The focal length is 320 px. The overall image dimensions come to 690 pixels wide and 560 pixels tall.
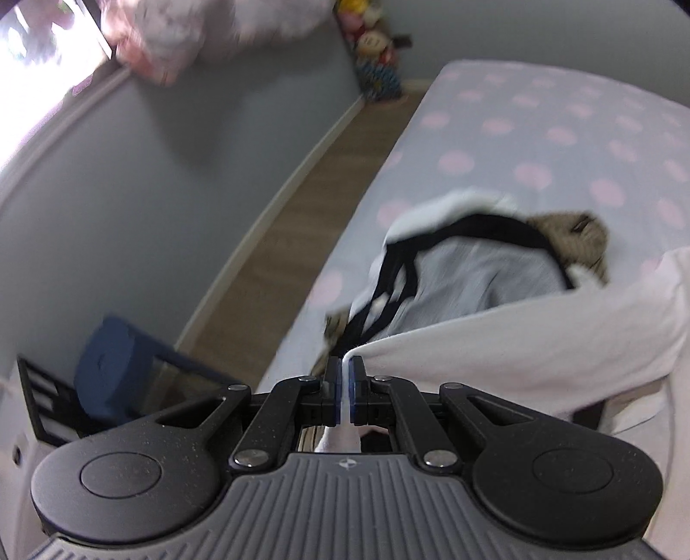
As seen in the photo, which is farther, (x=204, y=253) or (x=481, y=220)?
(x=204, y=253)

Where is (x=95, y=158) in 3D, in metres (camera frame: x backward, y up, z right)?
(-0.657, 0.378, -0.728)

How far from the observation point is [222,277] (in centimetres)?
120.9

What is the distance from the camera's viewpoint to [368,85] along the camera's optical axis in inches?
65.19

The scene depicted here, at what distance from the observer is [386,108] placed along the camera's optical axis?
67.30 inches

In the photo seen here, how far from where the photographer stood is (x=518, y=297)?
11.50 inches

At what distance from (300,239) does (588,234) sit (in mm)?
1061

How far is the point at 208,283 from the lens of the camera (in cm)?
116.8

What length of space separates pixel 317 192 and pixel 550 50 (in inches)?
58.97

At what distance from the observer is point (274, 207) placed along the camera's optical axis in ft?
4.50

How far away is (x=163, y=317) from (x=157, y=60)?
0.84 meters

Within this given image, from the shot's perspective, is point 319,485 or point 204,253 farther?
point 204,253

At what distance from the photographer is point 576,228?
0.36m

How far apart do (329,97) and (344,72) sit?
0.797ft

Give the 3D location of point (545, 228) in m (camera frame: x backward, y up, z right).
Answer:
(-0.382, 0.085, 0.276)

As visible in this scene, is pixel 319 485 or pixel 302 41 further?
pixel 302 41

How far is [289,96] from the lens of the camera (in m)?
1.25

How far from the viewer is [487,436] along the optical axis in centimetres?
6.4

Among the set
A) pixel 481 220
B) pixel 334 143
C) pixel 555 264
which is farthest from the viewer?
pixel 334 143

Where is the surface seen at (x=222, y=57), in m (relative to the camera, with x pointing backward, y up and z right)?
(-0.815, 0.782, -0.423)

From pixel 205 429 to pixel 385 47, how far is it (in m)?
1.96

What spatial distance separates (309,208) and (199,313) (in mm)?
641

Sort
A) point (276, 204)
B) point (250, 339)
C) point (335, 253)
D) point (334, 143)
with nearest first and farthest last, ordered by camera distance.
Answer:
point (335, 253) < point (250, 339) < point (276, 204) < point (334, 143)
